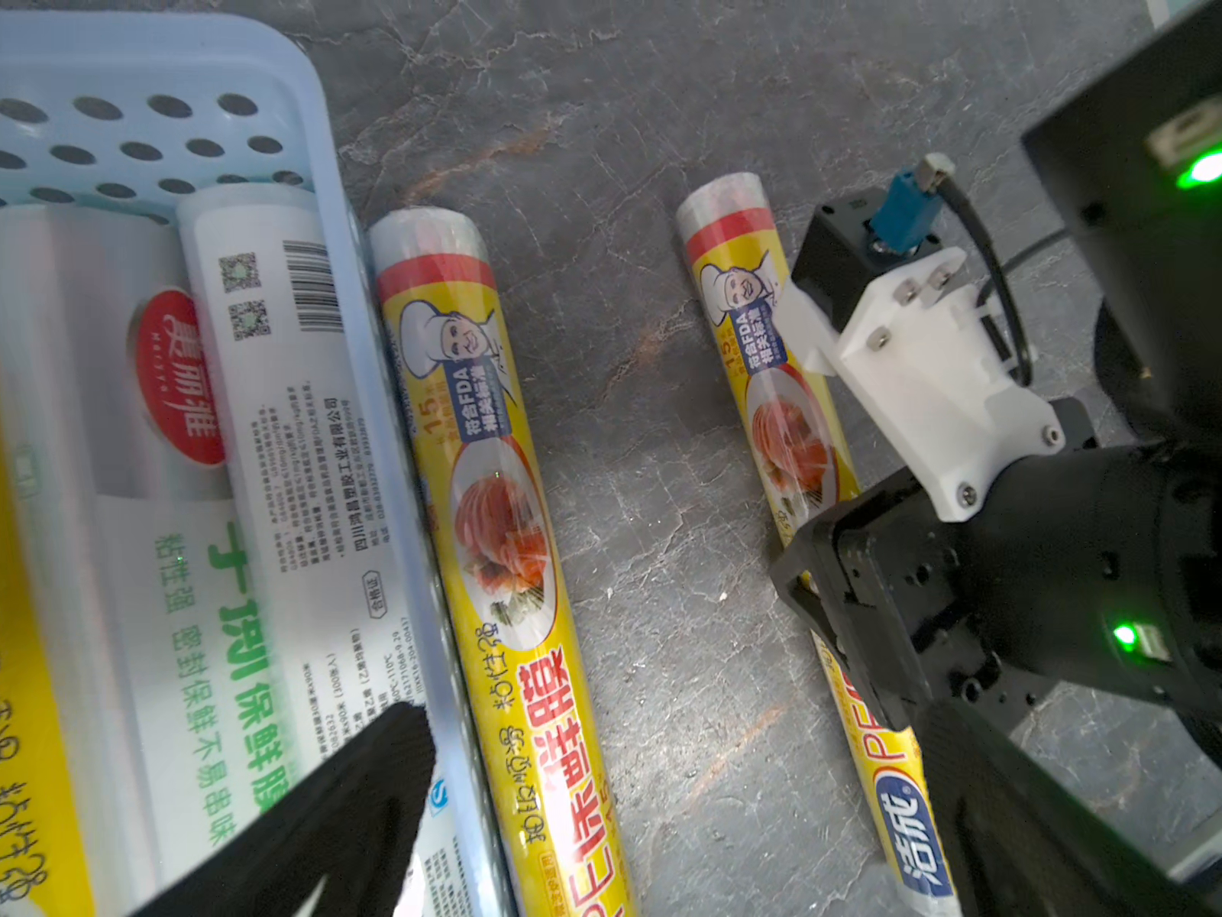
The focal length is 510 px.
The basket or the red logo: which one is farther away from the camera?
The red logo

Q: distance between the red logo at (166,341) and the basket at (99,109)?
Around 5.6 centimetres

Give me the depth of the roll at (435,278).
Around 17.5 centimetres

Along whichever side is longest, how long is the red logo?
Around 4.7 centimetres

